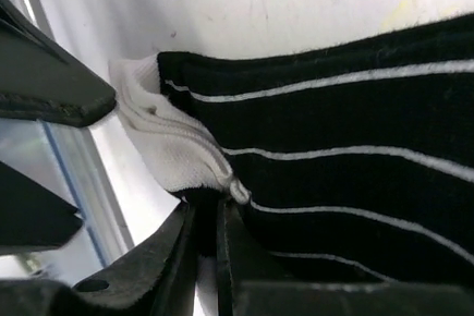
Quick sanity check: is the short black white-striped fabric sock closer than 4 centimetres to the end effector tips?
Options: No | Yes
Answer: No
